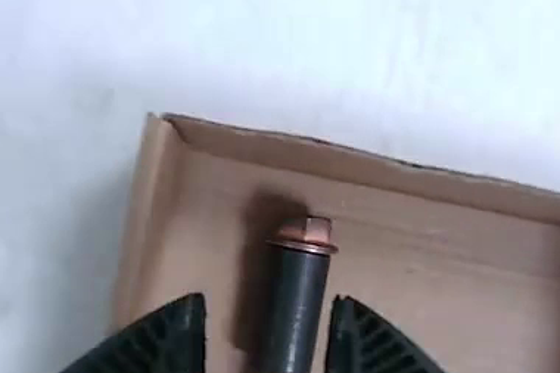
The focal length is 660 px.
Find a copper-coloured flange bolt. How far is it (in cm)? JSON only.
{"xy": [302, 243], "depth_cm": 17.5}
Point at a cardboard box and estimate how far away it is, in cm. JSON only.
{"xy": [557, 305], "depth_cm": 19.5}
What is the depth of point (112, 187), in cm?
19.1
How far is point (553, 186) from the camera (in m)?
0.20
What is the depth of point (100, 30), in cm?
19.0
